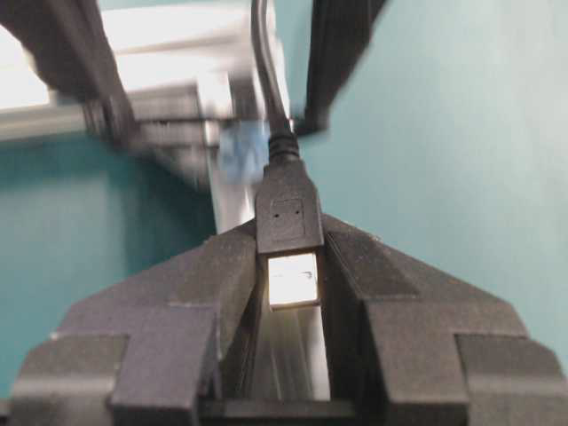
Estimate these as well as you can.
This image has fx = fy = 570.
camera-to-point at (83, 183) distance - 8 inches
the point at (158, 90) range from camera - 7 inches
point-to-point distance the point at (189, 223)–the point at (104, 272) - 4 inches
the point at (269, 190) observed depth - 5 inches
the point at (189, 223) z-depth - 8 inches
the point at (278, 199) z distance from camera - 5 inches
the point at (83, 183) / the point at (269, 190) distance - 4 inches
